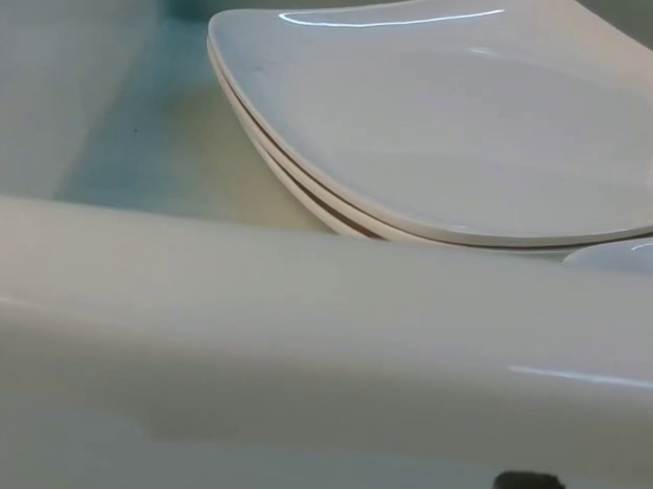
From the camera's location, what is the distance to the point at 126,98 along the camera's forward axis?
0.472 m

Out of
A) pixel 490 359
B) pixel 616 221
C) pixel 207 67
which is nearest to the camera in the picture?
pixel 490 359

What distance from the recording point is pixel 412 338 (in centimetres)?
10.1

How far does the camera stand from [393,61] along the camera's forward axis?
45.9cm

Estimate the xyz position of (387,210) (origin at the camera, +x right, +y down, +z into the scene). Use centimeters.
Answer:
(2.2, -1.2, 34.2)

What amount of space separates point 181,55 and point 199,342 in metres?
0.435

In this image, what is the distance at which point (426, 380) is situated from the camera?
3.93 inches

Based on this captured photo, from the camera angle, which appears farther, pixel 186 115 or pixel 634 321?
pixel 186 115

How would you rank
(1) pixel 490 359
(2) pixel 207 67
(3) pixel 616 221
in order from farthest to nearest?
(2) pixel 207 67 → (3) pixel 616 221 → (1) pixel 490 359

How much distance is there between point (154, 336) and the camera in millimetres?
102

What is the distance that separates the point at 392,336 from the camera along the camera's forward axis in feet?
0.331

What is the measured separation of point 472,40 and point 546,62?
39 mm

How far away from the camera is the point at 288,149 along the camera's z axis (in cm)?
37.0

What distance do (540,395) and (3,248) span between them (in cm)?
6.3

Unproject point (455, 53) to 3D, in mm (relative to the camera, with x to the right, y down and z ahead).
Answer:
(64, -95, 472)

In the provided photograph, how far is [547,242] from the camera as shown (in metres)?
0.337

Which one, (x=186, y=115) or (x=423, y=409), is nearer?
(x=423, y=409)

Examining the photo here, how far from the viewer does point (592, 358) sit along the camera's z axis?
3.99 inches

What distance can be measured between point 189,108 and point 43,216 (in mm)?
367

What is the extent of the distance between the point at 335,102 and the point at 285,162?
2.43 inches

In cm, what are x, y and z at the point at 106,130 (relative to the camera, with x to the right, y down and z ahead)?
(-10.4, -5.4, 44.3)

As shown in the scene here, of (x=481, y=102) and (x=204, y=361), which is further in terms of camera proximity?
(x=481, y=102)
